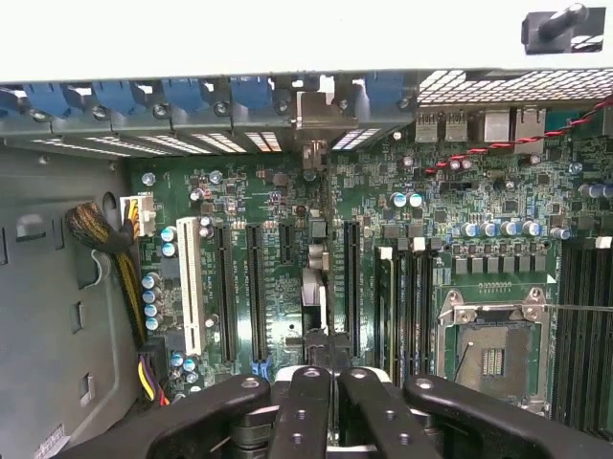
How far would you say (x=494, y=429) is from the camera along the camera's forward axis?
0.087 metres

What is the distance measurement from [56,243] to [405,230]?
0.628ft

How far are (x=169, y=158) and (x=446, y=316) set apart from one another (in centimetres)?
20.6

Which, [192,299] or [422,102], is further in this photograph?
[192,299]

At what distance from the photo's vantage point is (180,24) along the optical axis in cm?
8.3

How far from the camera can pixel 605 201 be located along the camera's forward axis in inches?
9.56

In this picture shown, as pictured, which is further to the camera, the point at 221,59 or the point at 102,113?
the point at 102,113

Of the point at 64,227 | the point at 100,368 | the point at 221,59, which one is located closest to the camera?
the point at 221,59

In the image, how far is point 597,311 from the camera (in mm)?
251

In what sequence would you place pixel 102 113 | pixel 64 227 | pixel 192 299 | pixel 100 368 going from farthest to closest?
pixel 192 299
pixel 100 368
pixel 64 227
pixel 102 113

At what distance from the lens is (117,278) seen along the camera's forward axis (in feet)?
0.739

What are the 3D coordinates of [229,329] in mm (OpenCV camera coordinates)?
(-50, 62, 245)

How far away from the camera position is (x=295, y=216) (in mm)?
240

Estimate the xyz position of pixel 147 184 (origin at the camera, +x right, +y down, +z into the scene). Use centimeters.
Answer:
(-9.8, -3.1, 23.3)

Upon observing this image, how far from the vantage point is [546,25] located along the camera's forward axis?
0.281ft

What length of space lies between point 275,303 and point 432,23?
0.631 ft

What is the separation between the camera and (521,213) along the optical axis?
243mm

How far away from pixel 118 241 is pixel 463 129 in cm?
19.8

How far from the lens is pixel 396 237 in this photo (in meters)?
0.241

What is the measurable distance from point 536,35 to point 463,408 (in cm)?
9.1

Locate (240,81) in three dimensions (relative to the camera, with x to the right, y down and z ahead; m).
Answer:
(-0.019, -0.045, 0.112)

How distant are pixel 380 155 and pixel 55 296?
190 mm

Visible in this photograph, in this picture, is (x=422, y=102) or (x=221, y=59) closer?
(x=221, y=59)
